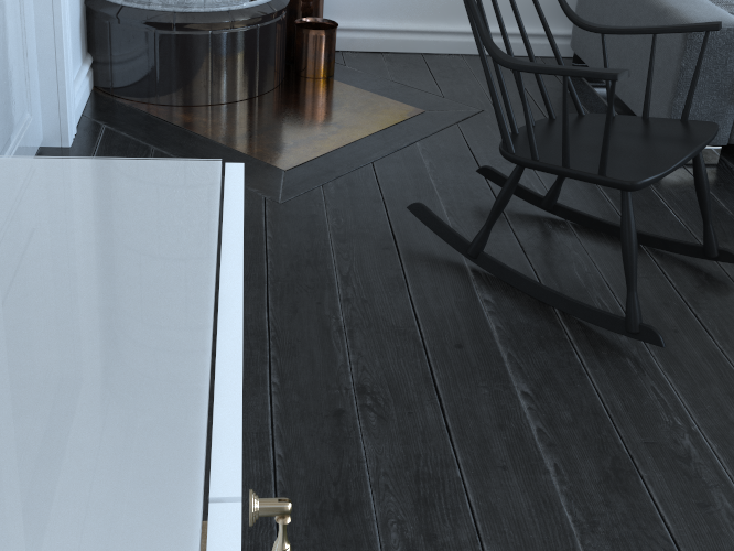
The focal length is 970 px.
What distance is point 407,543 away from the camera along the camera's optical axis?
1715 mm

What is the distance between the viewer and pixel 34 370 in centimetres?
956

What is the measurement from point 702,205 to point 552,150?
1.55ft

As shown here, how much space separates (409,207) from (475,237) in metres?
0.23

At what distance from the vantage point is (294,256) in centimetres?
252

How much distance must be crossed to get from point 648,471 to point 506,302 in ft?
1.98

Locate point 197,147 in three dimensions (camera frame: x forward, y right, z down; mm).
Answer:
(3065, -540, -408)

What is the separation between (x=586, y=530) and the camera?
1.77 meters

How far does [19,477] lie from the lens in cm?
918

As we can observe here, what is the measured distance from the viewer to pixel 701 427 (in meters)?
2.04

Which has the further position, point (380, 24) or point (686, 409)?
point (380, 24)

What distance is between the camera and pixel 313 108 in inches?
135

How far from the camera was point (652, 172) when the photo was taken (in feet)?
7.07

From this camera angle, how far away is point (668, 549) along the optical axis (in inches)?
69.0

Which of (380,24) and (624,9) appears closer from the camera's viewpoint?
(624,9)

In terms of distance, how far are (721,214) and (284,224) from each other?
1.30 m

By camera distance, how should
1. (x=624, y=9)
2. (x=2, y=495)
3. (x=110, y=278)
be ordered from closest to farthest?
1. (x=624, y=9)
2. (x=2, y=495)
3. (x=110, y=278)

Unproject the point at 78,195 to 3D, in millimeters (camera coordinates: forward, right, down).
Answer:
(10090, -3010, -833)

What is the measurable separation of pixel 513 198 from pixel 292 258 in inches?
30.0

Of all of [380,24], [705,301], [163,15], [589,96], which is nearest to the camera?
[705,301]

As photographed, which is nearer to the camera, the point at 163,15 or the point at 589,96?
the point at 163,15

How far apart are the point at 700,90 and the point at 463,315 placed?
50.8 inches

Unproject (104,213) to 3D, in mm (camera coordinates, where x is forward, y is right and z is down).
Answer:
(10106, -2742, -650)
